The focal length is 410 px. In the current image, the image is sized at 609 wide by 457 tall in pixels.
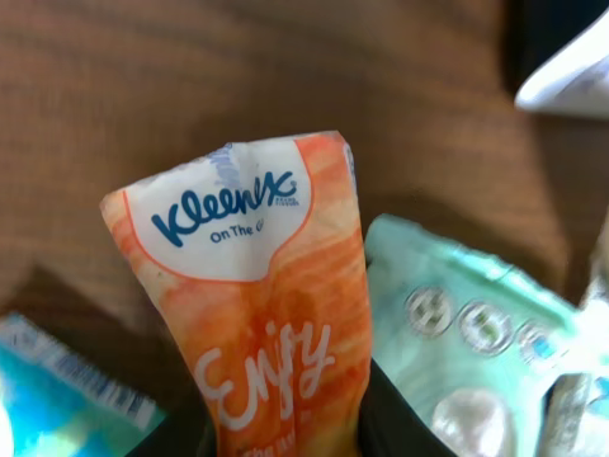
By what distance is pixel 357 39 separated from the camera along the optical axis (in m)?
0.143

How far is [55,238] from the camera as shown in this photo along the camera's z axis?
12.2 cm

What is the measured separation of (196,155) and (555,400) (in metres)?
0.147

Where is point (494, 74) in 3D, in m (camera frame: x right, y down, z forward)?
(0.069, -0.056, 0.153)

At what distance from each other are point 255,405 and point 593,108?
15.9cm

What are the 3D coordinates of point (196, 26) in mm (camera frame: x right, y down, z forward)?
(-35, -66, 132)

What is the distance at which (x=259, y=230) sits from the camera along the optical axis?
0.239 ft

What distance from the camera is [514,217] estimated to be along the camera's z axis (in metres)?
0.152

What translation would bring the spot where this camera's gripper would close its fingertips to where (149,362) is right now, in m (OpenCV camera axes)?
(-0.043, 0.008, 0.031)

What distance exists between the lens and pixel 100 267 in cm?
12.4

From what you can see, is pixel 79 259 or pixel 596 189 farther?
pixel 596 189

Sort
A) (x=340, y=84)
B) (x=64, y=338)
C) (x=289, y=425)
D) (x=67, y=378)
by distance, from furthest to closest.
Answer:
(x=340, y=84) > (x=64, y=338) > (x=67, y=378) > (x=289, y=425)

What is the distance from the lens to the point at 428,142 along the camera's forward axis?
0.482ft

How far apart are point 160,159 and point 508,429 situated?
125 millimetres

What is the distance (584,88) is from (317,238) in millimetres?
120

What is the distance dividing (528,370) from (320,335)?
7.3cm

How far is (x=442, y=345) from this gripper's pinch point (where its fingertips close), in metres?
0.048

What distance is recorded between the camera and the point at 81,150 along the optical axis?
0.406ft

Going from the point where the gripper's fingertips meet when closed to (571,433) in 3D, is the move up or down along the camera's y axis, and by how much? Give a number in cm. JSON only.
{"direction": "down", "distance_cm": 3.3}

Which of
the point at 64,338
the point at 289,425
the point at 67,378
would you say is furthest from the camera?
the point at 64,338

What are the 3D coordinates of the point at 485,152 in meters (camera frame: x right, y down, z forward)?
(0.065, -0.027, 0.151)

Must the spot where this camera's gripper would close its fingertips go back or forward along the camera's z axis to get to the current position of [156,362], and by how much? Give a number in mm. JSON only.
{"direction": "forward", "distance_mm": 31}

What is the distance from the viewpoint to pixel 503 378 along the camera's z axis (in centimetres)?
11.1

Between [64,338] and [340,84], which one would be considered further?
[340,84]

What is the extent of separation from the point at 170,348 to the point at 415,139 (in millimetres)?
108

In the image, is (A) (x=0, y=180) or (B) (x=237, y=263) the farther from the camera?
(A) (x=0, y=180)

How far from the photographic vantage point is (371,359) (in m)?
0.083
